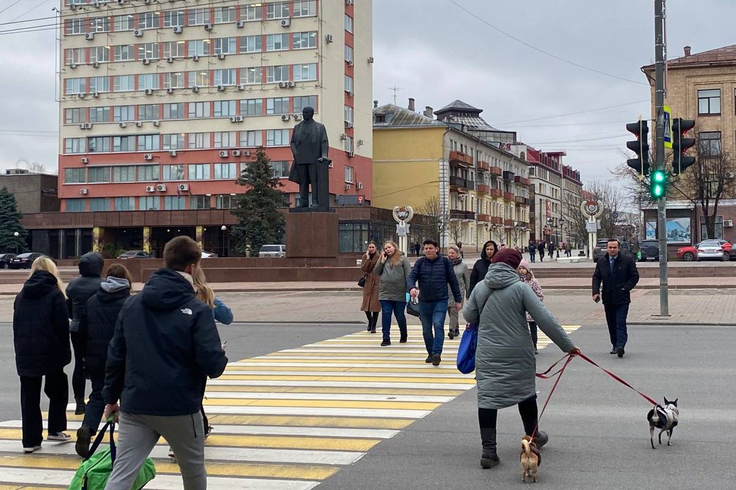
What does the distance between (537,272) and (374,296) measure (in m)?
23.6

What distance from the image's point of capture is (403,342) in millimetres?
15438

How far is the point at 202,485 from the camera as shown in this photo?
479 centimetres

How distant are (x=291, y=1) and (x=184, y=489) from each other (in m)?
76.1

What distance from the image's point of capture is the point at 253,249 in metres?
68.3

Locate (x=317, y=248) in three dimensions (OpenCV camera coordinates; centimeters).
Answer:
(-204, 16, 3425)

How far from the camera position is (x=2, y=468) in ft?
22.4

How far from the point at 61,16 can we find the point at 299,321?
67851 mm

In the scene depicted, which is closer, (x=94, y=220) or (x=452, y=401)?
(x=452, y=401)

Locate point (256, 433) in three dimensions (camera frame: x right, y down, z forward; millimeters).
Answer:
(-1041, 1764, 7957)

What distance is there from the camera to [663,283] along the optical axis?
19.2 m

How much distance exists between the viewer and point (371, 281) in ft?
57.1

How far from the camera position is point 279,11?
255ft

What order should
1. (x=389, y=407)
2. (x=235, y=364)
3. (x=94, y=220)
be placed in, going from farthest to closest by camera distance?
(x=94, y=220) → (x=235, y=364) → (x=389, y=407)

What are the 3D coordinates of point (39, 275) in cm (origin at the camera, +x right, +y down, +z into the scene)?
(-290, 27, 750)

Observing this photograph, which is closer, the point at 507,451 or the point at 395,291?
the point at 507,451

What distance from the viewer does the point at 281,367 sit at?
12.6 metres

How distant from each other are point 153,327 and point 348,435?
349 cm

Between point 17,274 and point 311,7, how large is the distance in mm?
39556

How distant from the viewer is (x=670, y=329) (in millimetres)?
17281

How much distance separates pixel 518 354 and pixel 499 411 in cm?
240

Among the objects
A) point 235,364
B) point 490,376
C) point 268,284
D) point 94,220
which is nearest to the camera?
point 490,376
